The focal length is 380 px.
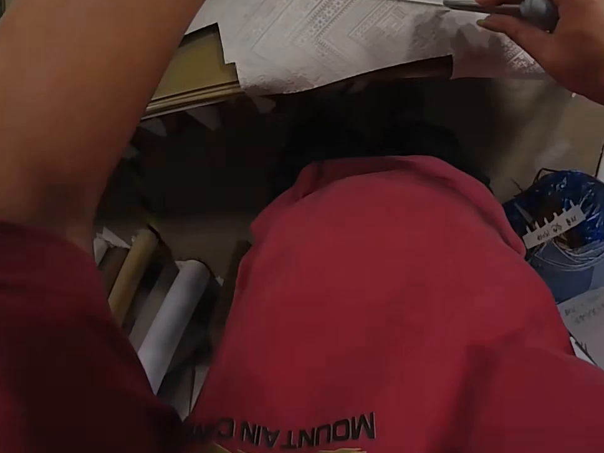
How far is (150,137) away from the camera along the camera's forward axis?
1.315m

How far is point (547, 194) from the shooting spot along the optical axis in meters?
1.152

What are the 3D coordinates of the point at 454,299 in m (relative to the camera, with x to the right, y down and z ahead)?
(0.095, 0.047, 0.226)

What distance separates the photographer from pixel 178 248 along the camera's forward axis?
60.31 inches

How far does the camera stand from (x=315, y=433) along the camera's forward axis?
0.148 m

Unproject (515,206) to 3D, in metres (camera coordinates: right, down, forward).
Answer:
(0.772, -0.071, 1.241)

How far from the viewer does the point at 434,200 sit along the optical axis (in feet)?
0.997

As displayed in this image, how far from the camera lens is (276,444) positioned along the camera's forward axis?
0.481 ft

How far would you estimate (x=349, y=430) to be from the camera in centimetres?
14.3

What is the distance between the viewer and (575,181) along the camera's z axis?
3.644 ft

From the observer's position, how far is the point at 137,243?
4.779 ft

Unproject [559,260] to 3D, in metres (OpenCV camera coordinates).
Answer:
(0.862, 0.125, 1.081)
